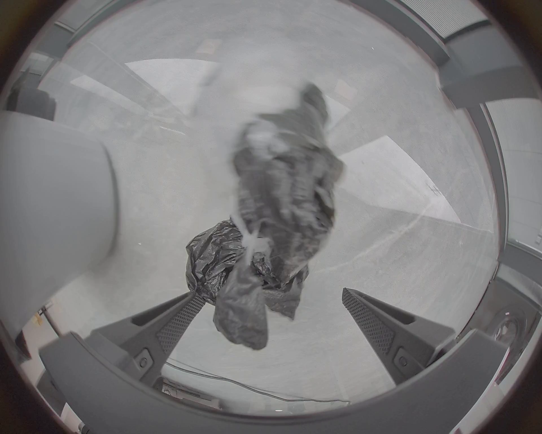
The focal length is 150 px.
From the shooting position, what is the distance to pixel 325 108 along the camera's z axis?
4.74 inches
